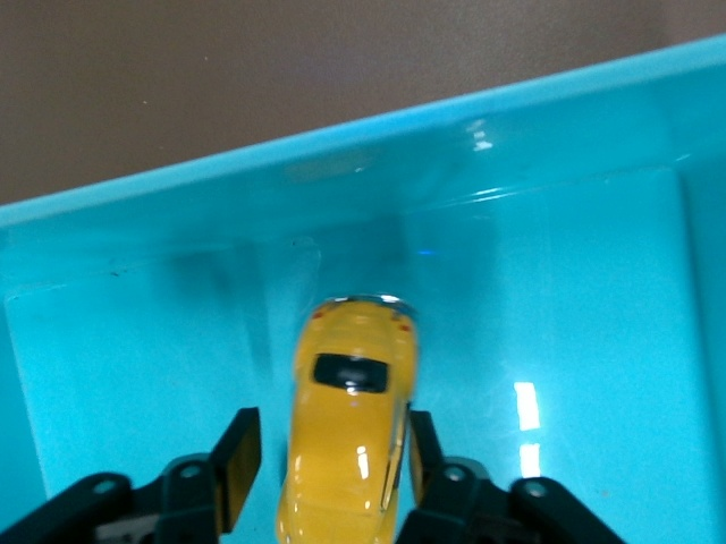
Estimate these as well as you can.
Input: quick check: the turquoise bin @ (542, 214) left or right of the tool tip
Output: Right.
Input: I want to know how far the turquoise bin is from the camera.
Output: 167 millimeters.
Input: How does the arm need to move the fingertips, in the gripper frame, to reach the yellow beetle car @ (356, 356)?
Output: Right: 8 millimeters; up: 37 millimeters; back: 22 millimeters.
Input: Tell me whether the hand should shift up or down, as the wrist camera sees it, to point at the turquoise bin.
Output: Up.
